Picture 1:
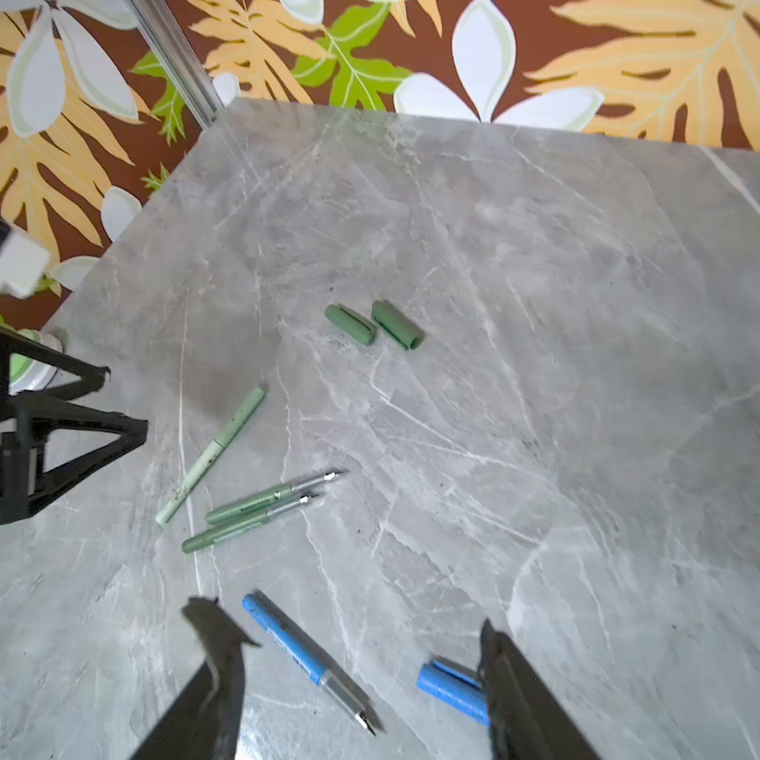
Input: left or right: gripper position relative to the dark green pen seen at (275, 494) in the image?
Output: Right.
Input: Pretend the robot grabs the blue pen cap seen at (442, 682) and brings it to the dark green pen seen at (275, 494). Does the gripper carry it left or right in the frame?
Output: Left.
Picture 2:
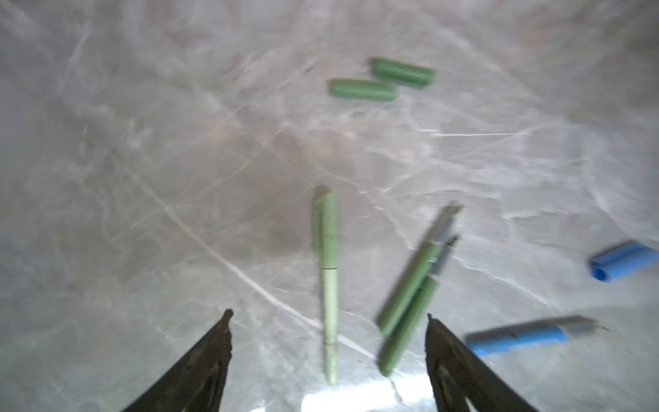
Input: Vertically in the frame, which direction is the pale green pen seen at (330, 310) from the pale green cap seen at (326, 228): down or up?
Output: Down.
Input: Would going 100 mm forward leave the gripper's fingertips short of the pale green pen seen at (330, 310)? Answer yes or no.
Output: No.
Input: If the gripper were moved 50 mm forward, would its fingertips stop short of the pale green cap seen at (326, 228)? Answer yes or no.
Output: Yes.
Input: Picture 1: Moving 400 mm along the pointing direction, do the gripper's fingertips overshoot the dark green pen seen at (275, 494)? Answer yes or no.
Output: Yes.
